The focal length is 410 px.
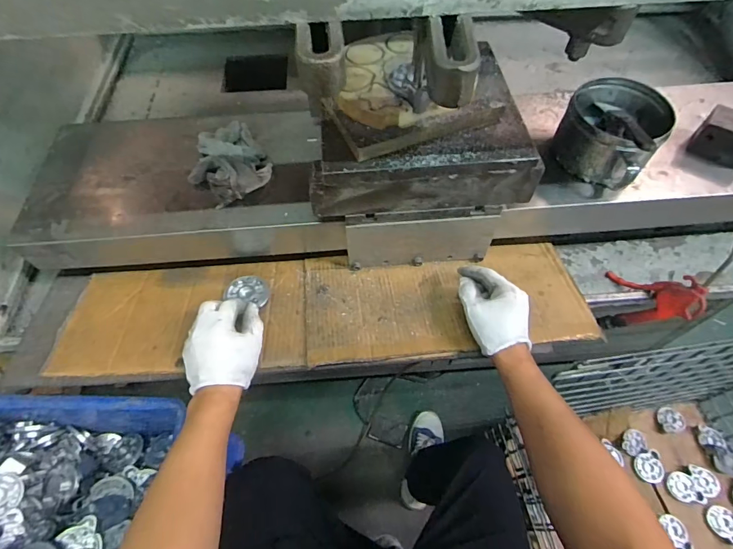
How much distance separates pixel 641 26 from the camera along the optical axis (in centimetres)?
102.8

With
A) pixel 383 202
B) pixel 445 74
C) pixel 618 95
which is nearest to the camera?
pixel 445 74

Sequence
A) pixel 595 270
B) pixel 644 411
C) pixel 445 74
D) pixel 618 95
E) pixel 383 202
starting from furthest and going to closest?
pixel 644 411 > pixel 595 270 > pixel 618 95 > pixel 383 202 > pixel 445 74

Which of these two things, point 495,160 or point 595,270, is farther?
point 595,270

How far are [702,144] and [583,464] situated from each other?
549 millimetres

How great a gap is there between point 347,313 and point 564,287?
0.330 metres

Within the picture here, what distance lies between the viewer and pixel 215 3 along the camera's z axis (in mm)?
257

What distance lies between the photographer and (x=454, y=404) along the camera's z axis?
4.161 feet

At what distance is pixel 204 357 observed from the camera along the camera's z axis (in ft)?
1.601

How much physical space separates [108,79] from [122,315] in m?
0.639

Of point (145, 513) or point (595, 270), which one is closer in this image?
point (145, 513)

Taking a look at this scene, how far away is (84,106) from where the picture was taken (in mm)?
827

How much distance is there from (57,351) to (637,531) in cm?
68.3

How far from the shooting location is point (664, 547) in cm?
34.2

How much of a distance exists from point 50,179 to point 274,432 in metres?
0.896

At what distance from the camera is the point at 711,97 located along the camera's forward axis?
69.3 cm

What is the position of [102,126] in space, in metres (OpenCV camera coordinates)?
(-0.432, -0.242, 0.666)

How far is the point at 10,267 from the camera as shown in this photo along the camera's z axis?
632mm

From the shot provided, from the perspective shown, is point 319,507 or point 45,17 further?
point 319,507

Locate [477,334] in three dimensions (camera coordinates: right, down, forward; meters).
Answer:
(0.138, 0.075, 0.507)

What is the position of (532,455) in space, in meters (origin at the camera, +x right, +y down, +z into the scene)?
(0.181, 0.197, 0.443)

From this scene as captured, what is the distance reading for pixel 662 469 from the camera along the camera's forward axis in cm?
106.9

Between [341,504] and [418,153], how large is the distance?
1.058 meters
